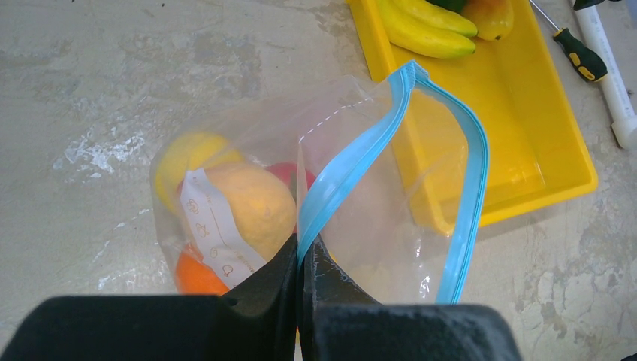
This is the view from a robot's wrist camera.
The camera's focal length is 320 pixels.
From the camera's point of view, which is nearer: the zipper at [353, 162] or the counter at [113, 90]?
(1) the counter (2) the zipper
2
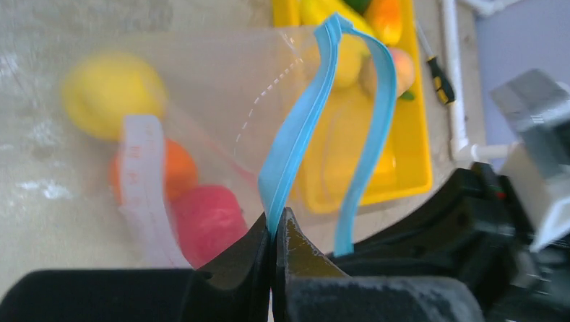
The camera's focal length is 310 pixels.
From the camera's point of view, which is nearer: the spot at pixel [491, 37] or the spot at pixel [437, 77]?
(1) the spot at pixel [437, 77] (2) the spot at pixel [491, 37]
1
